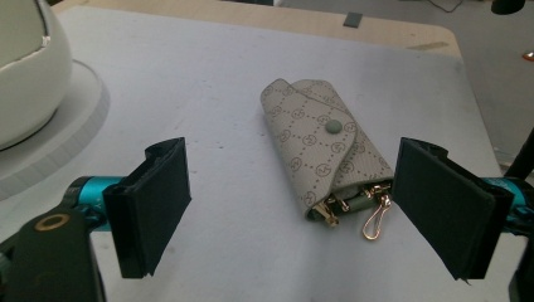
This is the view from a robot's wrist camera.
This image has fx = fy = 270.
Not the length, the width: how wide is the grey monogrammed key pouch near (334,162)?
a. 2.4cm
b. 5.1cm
b

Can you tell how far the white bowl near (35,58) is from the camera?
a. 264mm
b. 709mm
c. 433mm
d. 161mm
d

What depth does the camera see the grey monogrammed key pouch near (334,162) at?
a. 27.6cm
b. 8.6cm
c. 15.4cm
c

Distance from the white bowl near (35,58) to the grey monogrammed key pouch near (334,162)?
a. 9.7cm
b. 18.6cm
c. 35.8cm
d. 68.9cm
b

